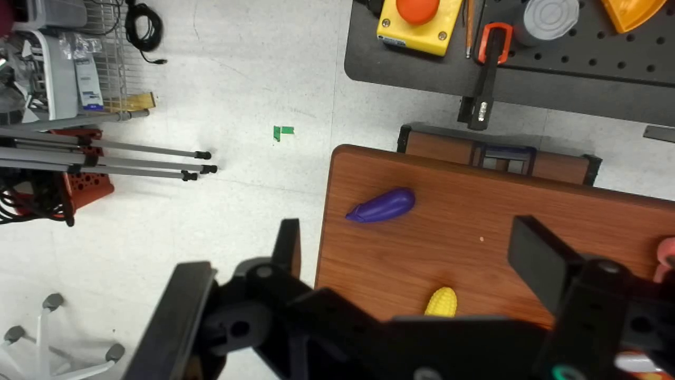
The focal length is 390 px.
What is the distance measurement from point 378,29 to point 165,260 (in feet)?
4.97

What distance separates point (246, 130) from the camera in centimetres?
137.7

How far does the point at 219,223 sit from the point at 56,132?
65.0 cm

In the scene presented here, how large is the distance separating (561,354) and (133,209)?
5.843 feet

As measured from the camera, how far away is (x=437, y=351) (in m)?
0.08

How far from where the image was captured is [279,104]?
1.32 m

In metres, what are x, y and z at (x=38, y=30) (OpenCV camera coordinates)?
(-0.880, -0.470, 1.136)

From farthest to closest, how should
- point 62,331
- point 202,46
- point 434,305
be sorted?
point 62,331, point 202,46, point 434,305

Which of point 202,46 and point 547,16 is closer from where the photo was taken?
point 547,16

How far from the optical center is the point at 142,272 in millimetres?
1694

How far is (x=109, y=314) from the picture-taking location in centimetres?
181.9

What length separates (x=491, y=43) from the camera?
410 millimetres

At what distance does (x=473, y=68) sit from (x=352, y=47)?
14.2cm

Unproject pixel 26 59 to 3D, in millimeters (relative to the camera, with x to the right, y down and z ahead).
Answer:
(-953, -399, 1183)

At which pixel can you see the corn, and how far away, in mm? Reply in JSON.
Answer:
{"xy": [443, 302], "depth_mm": 462}

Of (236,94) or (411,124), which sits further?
(236,94)

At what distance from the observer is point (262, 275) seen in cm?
11.1

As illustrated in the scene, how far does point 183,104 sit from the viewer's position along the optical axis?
141.5 cm
